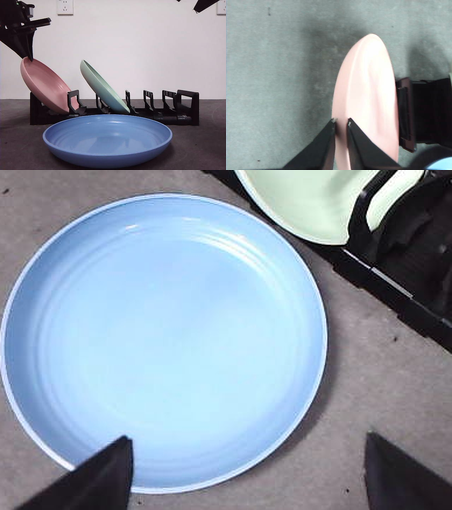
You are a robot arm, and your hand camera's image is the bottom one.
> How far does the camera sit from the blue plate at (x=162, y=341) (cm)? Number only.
34.6
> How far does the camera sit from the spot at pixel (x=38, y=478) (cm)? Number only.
31.8
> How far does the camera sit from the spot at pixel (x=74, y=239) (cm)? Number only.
35.7
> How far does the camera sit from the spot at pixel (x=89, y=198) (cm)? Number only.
39.5
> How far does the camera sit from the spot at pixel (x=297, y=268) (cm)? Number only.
34.6
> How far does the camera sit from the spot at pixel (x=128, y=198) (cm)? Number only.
36.1
